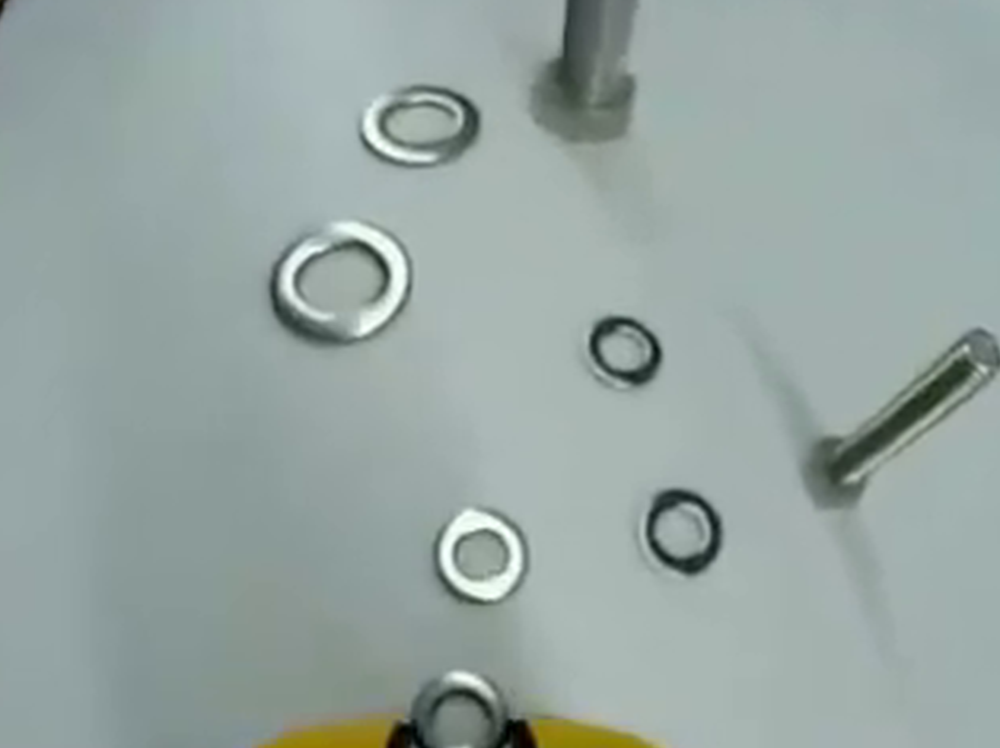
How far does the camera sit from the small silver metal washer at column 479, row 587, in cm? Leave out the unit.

13.4

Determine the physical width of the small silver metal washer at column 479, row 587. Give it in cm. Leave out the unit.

1.8

